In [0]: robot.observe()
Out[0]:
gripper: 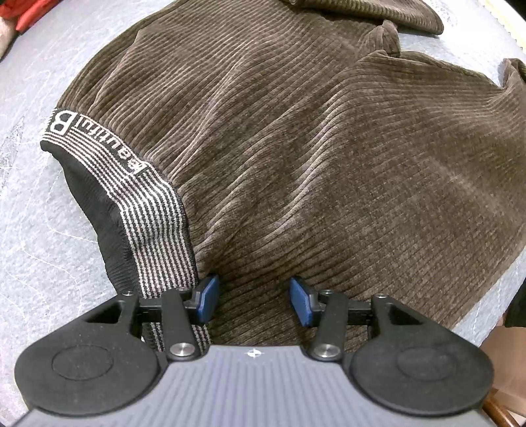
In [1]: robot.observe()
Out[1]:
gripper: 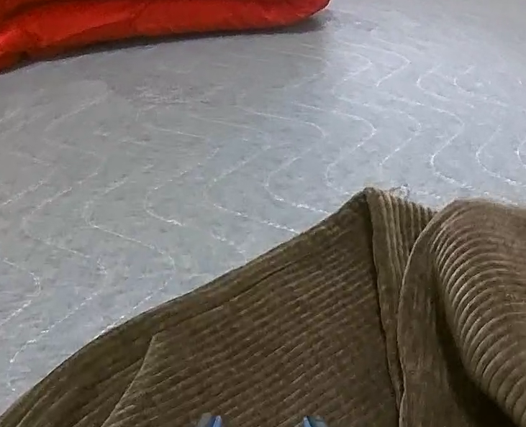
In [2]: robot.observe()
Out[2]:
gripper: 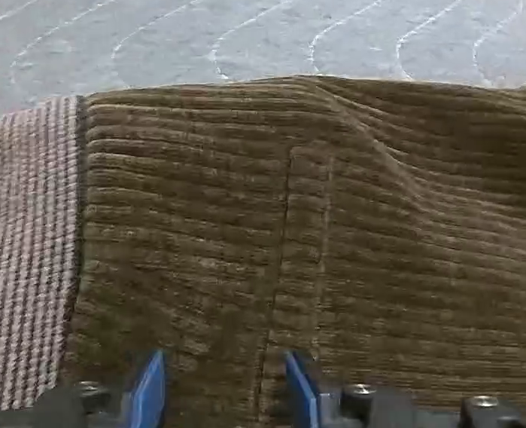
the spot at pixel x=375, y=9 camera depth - 31.8 cm
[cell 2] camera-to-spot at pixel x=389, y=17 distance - 31.7 cm
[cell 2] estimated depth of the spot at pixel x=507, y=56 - 32.1 cm
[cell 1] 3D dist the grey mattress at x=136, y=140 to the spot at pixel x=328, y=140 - 18.9 cm
